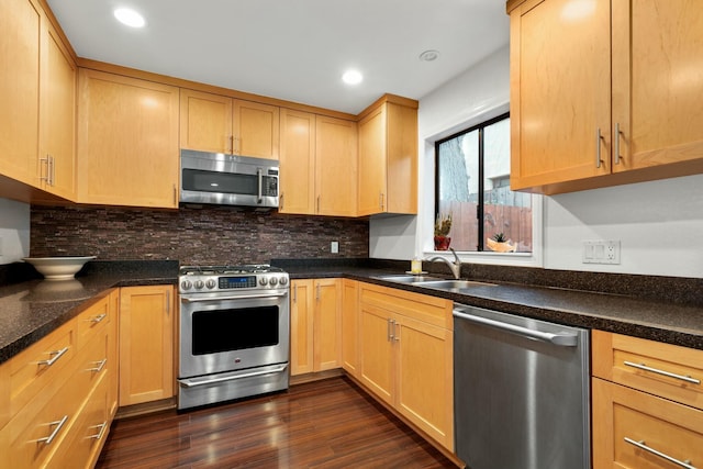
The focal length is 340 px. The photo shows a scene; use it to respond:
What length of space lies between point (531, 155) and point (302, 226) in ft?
7.36

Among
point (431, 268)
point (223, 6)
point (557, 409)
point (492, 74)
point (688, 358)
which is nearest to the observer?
point (688, 358)

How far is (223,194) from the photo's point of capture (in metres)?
2.73

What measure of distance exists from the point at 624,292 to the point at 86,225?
3.47 meters

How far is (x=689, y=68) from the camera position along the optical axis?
3.68 feet

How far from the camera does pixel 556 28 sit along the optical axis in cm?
153

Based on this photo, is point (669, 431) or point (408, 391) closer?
point (669, 431)

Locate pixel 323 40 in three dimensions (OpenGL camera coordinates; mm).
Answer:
(-175, 1211, -2115)

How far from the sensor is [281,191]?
3002mm

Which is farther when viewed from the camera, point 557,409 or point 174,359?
point 174,359

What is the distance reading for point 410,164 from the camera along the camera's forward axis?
2992 mm

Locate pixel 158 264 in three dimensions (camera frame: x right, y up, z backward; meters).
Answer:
(-1.59, -0.24, -2.80)

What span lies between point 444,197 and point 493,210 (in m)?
0.53

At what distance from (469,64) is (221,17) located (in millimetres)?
1617

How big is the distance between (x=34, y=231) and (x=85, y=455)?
1817mm

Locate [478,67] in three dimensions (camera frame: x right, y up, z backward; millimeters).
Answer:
(880, 1158, -2354)

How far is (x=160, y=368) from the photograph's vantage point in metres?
2.30

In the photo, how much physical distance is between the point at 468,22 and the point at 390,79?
2.52 ft

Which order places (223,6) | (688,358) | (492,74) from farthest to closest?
1. (492,74)
2. (223,6)
3. (688,358)

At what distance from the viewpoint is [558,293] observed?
162cm

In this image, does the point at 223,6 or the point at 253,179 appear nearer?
the point at 223,6

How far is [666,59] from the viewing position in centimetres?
117

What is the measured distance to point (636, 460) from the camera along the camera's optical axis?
1013 mm
